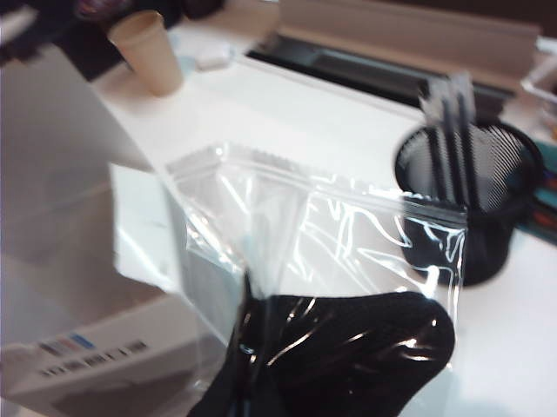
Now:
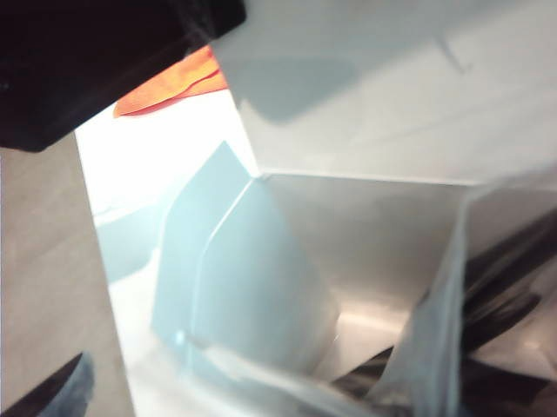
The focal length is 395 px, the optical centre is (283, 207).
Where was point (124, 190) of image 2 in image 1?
out of view
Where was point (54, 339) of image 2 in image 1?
out of view
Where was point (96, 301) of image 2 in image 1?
out of view
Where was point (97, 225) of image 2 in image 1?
out of view
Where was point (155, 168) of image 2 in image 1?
out of view
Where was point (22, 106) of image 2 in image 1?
out of view
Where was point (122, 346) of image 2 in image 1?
out of view
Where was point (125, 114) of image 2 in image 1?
out of view
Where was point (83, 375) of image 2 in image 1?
on the gripper
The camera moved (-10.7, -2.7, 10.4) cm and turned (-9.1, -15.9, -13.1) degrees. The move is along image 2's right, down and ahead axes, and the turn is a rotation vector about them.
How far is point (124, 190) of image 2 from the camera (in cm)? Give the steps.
In image 1: out of view, so can't triangulate
Estimated depth: about 44.8 cm
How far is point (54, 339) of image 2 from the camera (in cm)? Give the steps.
In image 1: out of view, so can't triangulate
Estimated depth: about 133.1 cm
